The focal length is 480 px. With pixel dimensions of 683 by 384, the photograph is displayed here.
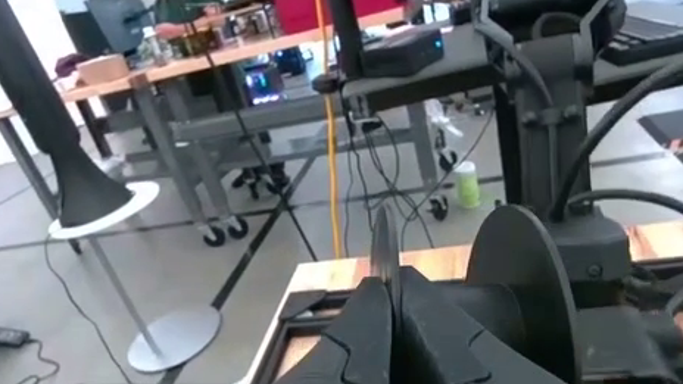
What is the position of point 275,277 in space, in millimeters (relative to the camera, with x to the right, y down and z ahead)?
(-309, 405, 2248)

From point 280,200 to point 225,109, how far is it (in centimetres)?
73.9

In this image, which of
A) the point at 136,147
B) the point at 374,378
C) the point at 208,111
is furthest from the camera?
the point at 136,147

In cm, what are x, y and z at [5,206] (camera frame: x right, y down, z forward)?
(-299.4, 13.3, 424.5)

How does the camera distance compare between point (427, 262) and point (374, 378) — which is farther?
point (427, 262)

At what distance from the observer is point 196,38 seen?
2.242 meters

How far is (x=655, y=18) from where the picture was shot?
92.6 centimetres

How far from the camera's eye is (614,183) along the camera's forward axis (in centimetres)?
222.2

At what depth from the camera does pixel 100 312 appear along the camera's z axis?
234.4cm

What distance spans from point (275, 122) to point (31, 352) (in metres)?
1.560

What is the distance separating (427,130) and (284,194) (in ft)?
4.075

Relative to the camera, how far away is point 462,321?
7.6 cm

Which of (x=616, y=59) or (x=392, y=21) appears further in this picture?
(x=392, y=21)

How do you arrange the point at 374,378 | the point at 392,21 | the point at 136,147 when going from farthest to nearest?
1. the point at 136,147
2. the point at 392,21
3. the point at 374,378

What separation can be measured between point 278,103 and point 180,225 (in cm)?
130.9

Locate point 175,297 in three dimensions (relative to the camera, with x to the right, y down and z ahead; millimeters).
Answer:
(-801, 514, 2296)

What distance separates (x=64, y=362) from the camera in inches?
80.73

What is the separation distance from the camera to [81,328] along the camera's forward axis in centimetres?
226.5

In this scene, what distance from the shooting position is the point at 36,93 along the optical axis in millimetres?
1542

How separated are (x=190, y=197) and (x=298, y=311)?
2.105 m

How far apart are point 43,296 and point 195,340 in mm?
1326

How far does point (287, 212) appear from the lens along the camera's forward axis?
2864 mm

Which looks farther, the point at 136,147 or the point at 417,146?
the point at 136,147
